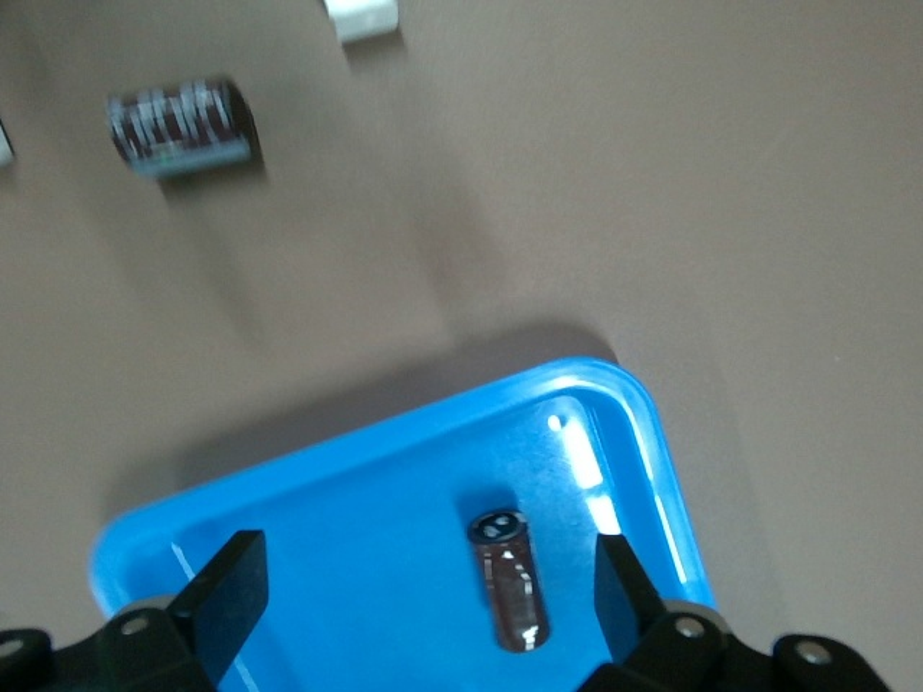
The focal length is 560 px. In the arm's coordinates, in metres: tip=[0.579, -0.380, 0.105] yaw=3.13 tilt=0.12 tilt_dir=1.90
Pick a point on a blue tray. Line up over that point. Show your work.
Blue tray: pixel (380, 606)
Spot straight below the gripper: (435, 437)
Gap right in the image: about -0.031 m
Gap up in the image: about -0.092 m
Image right, in the arm's axes = (cos(yaw), sin(yaw)) = (cos(3.13), sin(3.13)) = (-1.000, 0.012)
Image up, in the arm's axes = (-sin(yaw), cos(yaw)) = (-0.012, -1.000)
Move = gap right * image right + gap up * image up = -0.031 * (-1.000, 0.012) + (-0.092) * (-0.012, -1.000) = (0.032, 0.092) m
Target = tip + move = (0.579, -0.380) + (0.032, 0.092) = (0.611, -0.288) m
Distance to move = sqrt(0.032^2 + 0.092^2) = 0.097 m
Lined up before the move (within 0.02 m)? 0.097 >= 0.02, so no
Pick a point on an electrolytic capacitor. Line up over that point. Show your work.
Electrolytic capacitor: pixel (498, 534)
Spot straight below the gripper: (435, 437)
Gap right in the image: about 0.027 m
Gap up in the image: about -0.042 m
Image right, in the arm's axes = (cos(yaw), sin(yaw)) = (cos(3.13), sin(3.13)) = (-1.000, 0.012)
Image up, in the arm's axes = (-sin(yaw), cos(yaw)) = (-0.012, -1.000)
Move = gap right * image right + gap up * image up = 0.027 * (-1.000, 0.012) + (-0.042) * (-0.012, -1.000) = (-0.026, 0.042) m
Target = tip + move = (0.579, -0.380) + (-0.026, 0.042) = (0.553, -0.338) m
Distance to move = sqrt((-0.026)^2 + 0.042^2) = 0.049 m
Lined up before the move (within 0.02 m)? 0.049 >= 0.02, so no
